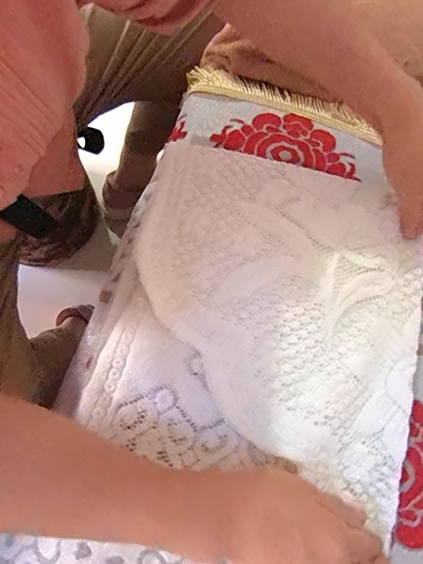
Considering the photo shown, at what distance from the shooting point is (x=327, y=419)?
34.4 centimetres

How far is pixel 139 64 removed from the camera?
55.8 cm

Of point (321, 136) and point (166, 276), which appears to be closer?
point (166, 276)

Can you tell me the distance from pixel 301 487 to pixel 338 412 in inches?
3.14

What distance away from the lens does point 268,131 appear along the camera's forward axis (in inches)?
16.98

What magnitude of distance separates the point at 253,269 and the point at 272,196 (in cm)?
8.7

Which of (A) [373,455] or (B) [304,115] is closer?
(A) [373,455]

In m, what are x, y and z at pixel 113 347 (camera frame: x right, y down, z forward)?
(-0.097, 0.063, 0.360)

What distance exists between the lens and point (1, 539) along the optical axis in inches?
13.42

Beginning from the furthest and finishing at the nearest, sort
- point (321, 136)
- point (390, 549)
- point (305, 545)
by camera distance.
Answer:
point (321, 136) → point (390, 549) → point (305, 545)

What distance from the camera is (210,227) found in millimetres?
384

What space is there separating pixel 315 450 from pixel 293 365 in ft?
0.246

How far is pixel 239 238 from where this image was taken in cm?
38.2

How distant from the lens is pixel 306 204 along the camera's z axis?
1.291 ft

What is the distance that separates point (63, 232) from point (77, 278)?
136mm

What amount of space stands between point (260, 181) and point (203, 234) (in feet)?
0.290

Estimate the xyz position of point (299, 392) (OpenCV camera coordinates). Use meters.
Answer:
(0.084, 0.104, 0.355)

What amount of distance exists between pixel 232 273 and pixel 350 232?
0.459 ft

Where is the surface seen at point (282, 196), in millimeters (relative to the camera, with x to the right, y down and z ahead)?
(78, -95, 393)

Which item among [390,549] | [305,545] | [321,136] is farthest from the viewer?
[321,136]

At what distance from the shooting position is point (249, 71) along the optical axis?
1.487 ft

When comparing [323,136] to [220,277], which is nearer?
[220,277]

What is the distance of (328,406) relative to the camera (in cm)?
34.6
